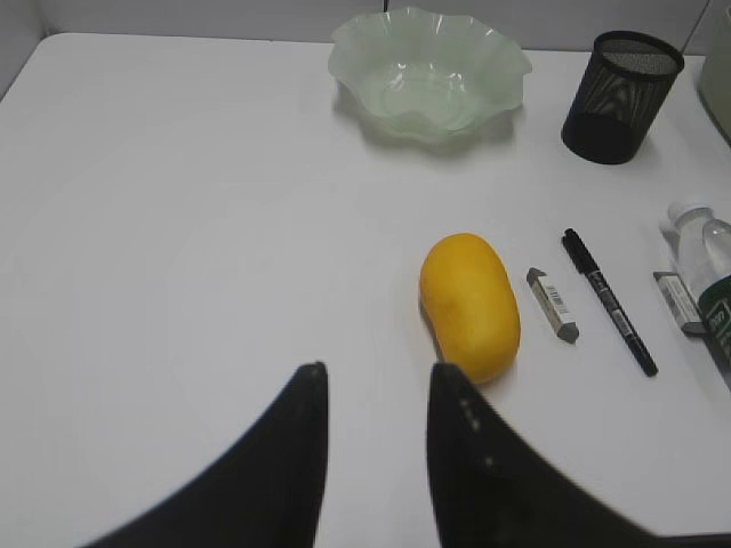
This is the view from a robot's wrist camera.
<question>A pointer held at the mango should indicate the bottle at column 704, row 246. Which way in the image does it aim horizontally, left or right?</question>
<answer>right</answer>
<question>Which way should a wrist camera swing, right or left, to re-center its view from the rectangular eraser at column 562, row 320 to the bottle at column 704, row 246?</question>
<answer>right</answer>
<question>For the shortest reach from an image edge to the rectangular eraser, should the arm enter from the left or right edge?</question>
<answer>right</answer>
